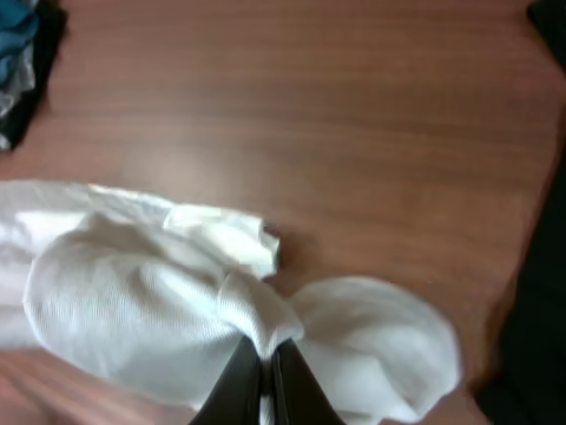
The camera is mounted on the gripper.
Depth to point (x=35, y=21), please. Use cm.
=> about 56.6 centimeters
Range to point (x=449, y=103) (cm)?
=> about 39.7 centimeters
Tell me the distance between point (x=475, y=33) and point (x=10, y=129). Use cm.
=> about 64.8 centimeters
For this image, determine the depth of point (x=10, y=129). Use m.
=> about 0.573 meters
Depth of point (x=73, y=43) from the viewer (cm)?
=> about 59.2 centimeters
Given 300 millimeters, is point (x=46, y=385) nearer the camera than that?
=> no
